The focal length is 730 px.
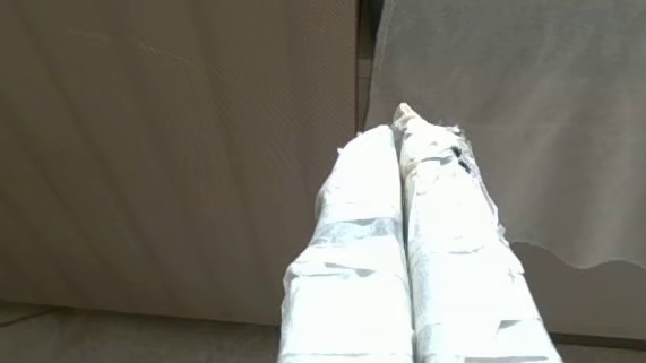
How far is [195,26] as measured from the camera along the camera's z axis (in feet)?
1.080

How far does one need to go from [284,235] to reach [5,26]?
234 millimetres

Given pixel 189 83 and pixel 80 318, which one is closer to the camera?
pixel 189 83

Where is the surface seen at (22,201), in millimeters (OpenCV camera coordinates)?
(-215, 15, 515)

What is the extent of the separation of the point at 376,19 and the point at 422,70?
0.035m

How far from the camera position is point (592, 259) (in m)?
0.502

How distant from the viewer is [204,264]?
57.2cm

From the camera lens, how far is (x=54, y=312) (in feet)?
2.451

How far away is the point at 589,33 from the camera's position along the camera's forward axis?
0.334 metres

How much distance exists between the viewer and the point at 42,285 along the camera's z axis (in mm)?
661

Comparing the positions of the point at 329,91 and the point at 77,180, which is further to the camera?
the point at 77,180

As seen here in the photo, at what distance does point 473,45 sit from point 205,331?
0.481 meters

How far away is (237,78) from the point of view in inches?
14.12

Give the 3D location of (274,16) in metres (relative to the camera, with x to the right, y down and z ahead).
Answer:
(-0.022, -0.072, 0.315)

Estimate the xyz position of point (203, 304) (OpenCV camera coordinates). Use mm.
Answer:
(-110, 112, 655)

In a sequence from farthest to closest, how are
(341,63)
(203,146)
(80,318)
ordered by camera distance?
(80,318)
(203,146)
(341,63)

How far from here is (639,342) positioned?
2.232 ft

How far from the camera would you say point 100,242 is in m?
0.562

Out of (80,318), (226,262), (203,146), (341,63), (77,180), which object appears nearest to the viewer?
(341,63)

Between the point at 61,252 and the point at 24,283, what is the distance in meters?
0.100

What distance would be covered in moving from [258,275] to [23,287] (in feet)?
0.796

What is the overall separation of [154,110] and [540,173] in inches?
8.81
